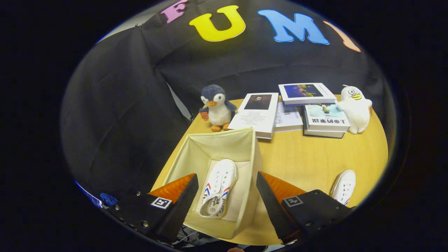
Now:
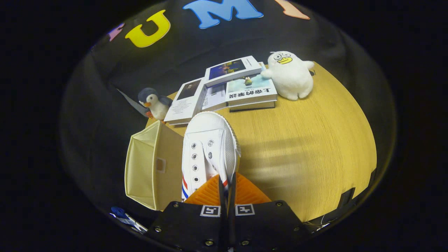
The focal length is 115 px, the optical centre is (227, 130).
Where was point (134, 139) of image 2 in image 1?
[190, 139]
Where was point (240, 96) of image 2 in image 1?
[322, 123]
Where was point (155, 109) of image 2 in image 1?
[217, 111]
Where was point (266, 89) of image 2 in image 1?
[342, 121]
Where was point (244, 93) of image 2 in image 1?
[325, 121]
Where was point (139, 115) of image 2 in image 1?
[179, 112]
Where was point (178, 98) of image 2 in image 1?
[246, 107]
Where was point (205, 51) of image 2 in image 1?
[276, 66]
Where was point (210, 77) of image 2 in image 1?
[288, 96]
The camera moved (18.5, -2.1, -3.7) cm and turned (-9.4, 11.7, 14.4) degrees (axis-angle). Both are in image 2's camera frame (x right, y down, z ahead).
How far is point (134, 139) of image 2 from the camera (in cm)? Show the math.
Match in image 1: (190, 139)
Lens distortion: too large to triangulate
Estimated depth ≈ 33.5 cm
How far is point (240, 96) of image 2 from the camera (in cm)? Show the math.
Match in image 1: (322, 123)
Lens distortion: too large to triangulate
Estimated depth ≈ 35.5 cm
